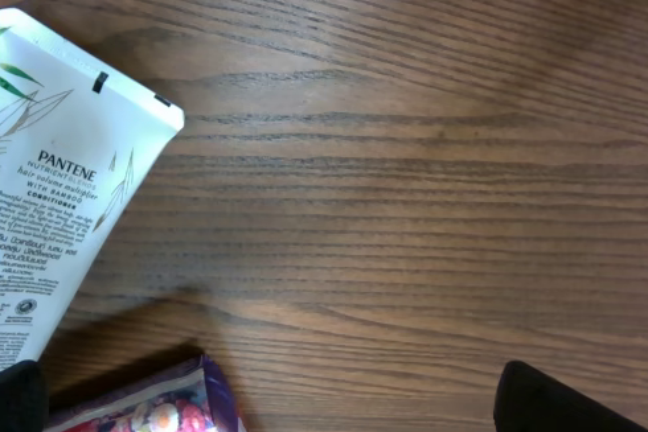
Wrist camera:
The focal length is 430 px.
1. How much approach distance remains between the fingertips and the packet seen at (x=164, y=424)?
56 mm
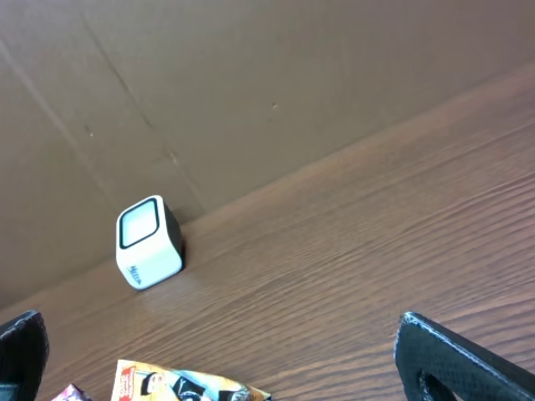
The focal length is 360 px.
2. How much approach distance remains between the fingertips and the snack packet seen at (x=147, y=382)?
125 mm
